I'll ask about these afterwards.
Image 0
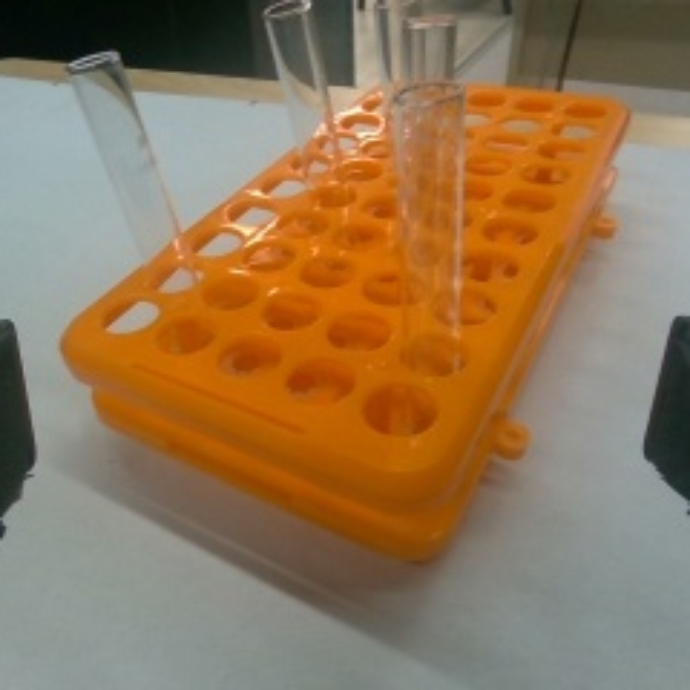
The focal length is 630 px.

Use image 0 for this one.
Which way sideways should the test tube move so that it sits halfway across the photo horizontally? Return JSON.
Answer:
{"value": "right"}
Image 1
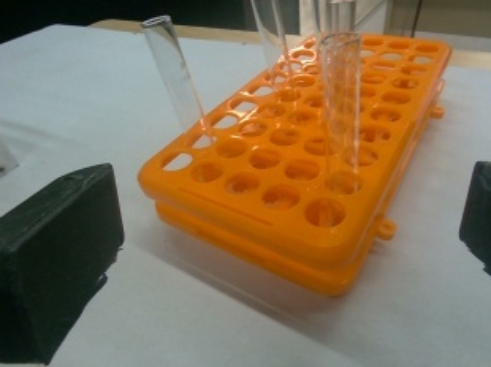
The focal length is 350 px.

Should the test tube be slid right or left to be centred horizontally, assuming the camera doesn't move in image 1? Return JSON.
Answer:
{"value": "right"}
